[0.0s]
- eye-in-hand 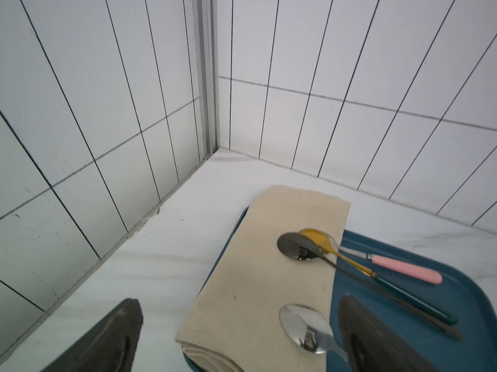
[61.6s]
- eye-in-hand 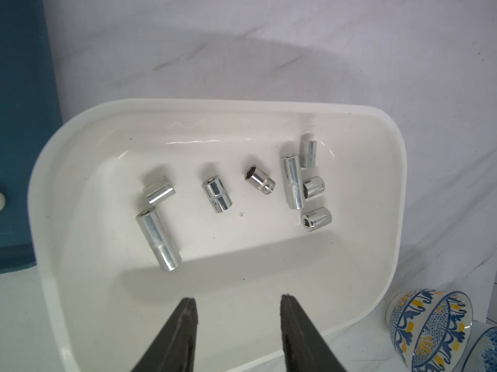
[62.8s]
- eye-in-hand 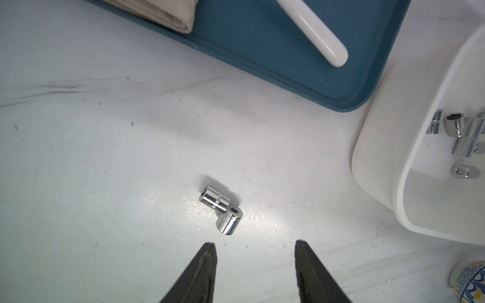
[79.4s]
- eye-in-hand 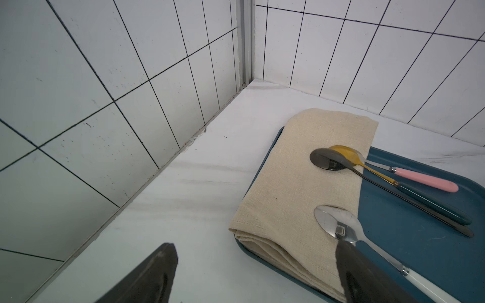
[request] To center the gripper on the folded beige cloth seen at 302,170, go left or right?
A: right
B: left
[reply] A
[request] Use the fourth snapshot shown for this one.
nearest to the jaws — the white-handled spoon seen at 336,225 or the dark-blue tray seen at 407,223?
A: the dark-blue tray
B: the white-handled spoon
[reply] B
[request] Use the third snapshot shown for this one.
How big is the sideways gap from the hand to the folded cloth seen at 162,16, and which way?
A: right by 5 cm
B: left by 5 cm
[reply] B
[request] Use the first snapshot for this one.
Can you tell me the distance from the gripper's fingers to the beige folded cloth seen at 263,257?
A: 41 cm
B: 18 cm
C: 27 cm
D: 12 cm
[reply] B
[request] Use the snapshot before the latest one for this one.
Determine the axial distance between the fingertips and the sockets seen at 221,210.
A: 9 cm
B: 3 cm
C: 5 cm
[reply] C
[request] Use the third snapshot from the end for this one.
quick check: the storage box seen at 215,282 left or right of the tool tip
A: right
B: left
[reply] B
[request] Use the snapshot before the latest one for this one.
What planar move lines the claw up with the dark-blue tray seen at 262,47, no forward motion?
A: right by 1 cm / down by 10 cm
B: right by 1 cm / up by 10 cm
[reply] B
